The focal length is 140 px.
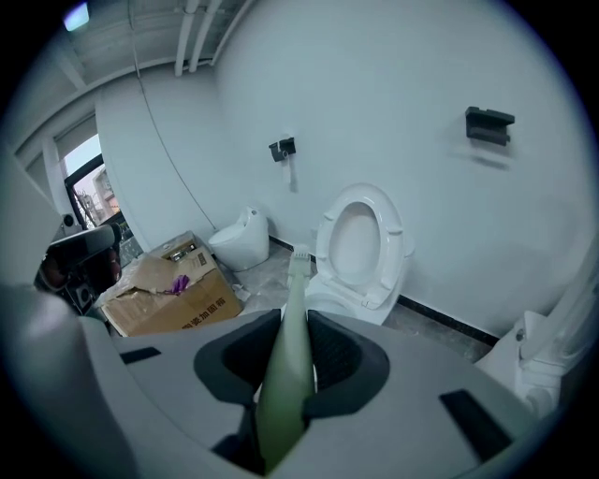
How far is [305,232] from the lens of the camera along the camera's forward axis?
51.22 inches

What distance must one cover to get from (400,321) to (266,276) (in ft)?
3.973

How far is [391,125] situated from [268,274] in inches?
58.16

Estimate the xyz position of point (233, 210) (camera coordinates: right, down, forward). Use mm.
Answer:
(-871, -449, 1847)

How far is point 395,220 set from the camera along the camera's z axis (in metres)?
0.378

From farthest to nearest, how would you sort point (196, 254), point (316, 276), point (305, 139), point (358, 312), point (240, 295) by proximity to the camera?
point (240, 295), point (196, 254), point (305, 139), point (316, 276), point (358, 312)

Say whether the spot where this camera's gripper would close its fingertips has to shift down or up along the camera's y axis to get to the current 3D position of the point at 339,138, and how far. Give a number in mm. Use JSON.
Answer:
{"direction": "up", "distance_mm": 622}

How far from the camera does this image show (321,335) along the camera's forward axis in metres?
0.084

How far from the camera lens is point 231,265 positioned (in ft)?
4.839

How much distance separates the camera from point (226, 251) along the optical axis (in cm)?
133.0

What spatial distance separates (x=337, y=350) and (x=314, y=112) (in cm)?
102.7

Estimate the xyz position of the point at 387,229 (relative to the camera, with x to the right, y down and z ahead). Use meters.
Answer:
(0.287, -0.040, 0.397)

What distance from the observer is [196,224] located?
1.580 metres

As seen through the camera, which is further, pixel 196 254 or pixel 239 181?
pixel 239 181

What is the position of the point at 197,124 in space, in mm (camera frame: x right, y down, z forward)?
(-1207, -1433, 1209)

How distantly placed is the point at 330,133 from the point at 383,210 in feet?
1.950

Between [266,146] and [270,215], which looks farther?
[270,215]

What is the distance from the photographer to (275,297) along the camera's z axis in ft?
3.796

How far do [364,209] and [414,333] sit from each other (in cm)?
86.8

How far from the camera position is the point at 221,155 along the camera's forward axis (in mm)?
1531

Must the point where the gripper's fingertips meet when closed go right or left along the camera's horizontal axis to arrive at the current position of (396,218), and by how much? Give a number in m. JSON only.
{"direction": "right", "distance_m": 0.312}

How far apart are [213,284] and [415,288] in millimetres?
1299

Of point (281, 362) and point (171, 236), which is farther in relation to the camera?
point (171, 236)

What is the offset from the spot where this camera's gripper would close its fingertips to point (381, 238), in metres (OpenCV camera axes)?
(0.281, -0.066, 0.307)

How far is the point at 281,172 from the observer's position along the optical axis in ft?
3.770

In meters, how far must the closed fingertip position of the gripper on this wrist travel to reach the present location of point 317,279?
0.633

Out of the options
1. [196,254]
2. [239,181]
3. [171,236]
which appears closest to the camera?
[196,254]
